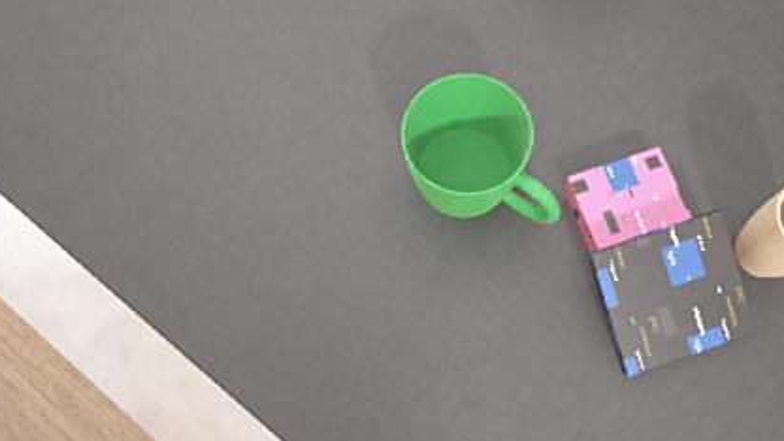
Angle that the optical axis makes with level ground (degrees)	72 deg
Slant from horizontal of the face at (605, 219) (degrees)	0 deg
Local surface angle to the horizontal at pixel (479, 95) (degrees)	85 deg
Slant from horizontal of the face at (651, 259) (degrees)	20 deg
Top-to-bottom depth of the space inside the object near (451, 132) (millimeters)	69mm
